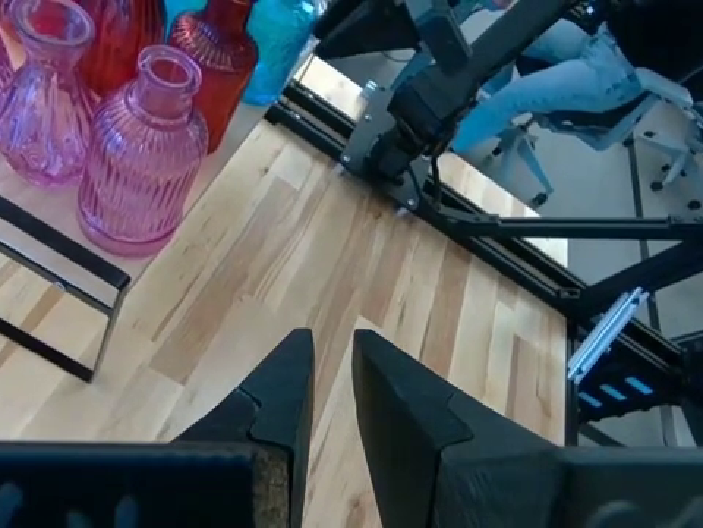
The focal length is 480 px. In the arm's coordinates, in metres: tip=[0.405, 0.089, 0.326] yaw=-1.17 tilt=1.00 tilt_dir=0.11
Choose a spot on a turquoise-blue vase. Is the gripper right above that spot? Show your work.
Turquoise-blue vase: at (281, 22)
Going straight down, the gripper lands at: (139, 512)
Offset right in the picture ≈ 0.020 m
Offset up in the picture ≈ 0.315 m
Picture right, in the arm's axes = (cos(yaw), sin(yaw)) = (cos(-1.17), sin(-1.17)) = (0.390, -0.921)
Picture up, in the arm's axes = (-sin(yaw), cos(yaw)) = (0.921, 0.390)
Move = offset right × picture right + offset up × picture up = 0.020 × (0.390, -0.921) + 0.315 × (0.921, 0.390) = (0.298, 0.104) m
Goal = tip + move = (0.405, 0.089) + (0.298, 0.104) = (0.703, 0.193) m
Length of the move = √(0.298² + 0.104²) = 0.316 m
Lined up (within 0.02 m)? 0.316 ≥ 0.02, so no
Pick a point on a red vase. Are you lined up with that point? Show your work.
Red vase: at (210, 35)
Going straight down, the gripper lands at: (139, 512)
Offset right in the picture ≈ -0.034 m, ignoring height (the point only appears right of the landing spot because of the viewpoint)
Offset up in the picture ≈ 0.234 m
Picture right, in the arm's axes = (cos(yaw), sin(yaw)) = (cos(-1.17), sin(-1.17)) = (0.390, -0.921)
Picture up, in the arm's axes = (-sin(yaw), cos(yaw)) = (0.921, 0.390)
Move = offset right × picture right + offset up × picture up = -0.034 × (0.390, -0.921) + 0.234 × (0.921, 0.390) = (0.202, 0.123) m
Goal = tip + move = (0.405, 0.089) + (0.202, 0.123) = (0.607, 0.212) m
Length of the move = √(0.202² + 0.123²) = 0.237 m
Lined up (within 0.02 m)? 0.237 ≥ 0.02, so no
